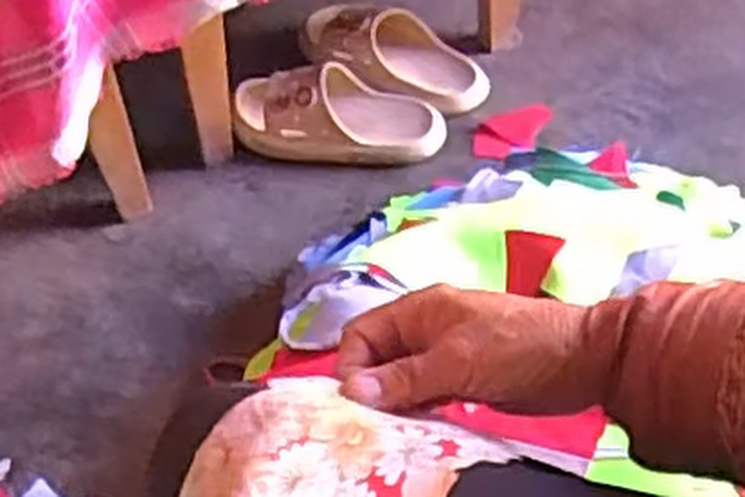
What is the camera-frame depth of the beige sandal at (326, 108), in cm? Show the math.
Edges: (232, 112), (445, 117)
True span parallel to the image plane: about 22.0 cm
Span in pixels = sqrt((445 - 232)^2 + (117 - 112)^2) = 213 px
Focal length: about 1130 px
Depth = focal length * true span / span in pixels = 1130 * 22.0 / 213 = 116.7 cm
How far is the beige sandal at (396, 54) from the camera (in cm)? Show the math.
Edges: (307, 18), (490, 91)
True span parallel to the image plane: about 21.3 cm
Span in pixels = sqrt((490 - 307)^2 + (91 - 18)^2) = 197 px
Depth = focal length * true span / span in pixels = 1130 * 21.3 / 197 = 122.2 cm
